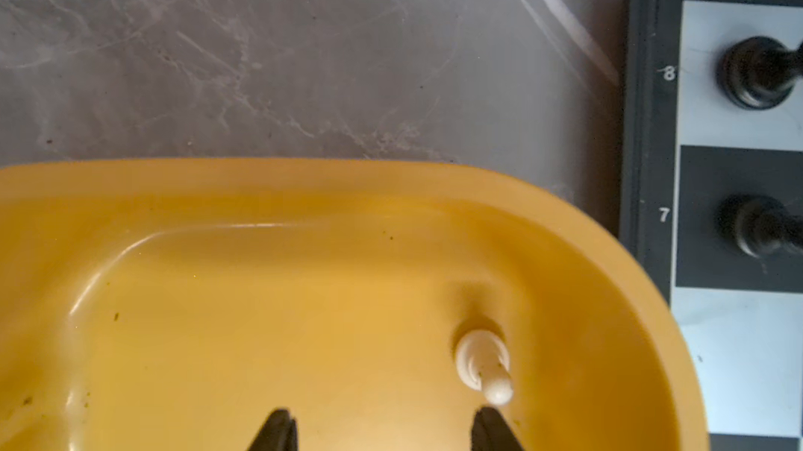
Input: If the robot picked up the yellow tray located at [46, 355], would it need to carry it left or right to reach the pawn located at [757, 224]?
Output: Right.
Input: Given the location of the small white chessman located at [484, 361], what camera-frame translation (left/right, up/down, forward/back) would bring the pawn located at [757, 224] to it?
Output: 6.5 cm to the left, 3.8 cm down and 1.5 cm forward.
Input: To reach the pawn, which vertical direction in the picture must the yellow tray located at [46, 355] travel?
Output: Up.
